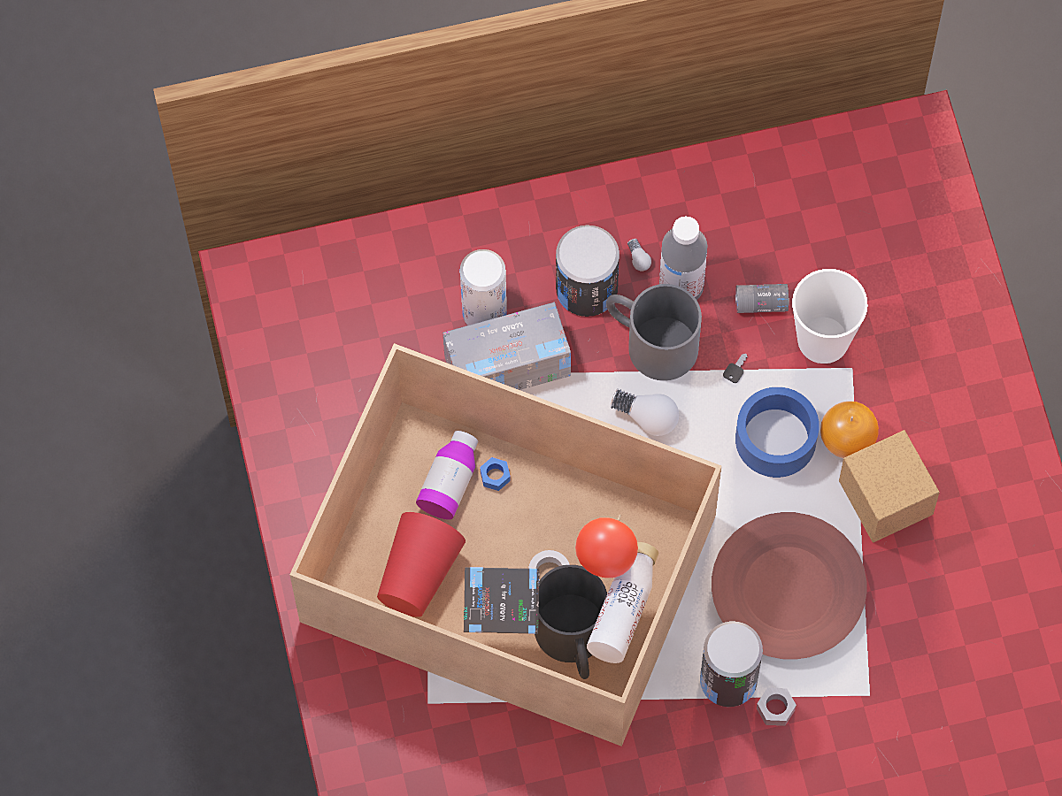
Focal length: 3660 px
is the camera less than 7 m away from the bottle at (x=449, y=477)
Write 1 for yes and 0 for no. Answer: 1
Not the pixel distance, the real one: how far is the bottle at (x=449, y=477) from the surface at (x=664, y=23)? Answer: 0.59 m
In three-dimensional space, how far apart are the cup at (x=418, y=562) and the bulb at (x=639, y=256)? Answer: 0.48 m
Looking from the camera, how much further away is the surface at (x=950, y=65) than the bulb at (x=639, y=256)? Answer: 0.99 m
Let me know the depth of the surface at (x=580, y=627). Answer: 4.22 m
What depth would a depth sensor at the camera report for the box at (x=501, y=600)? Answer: 4.10 m
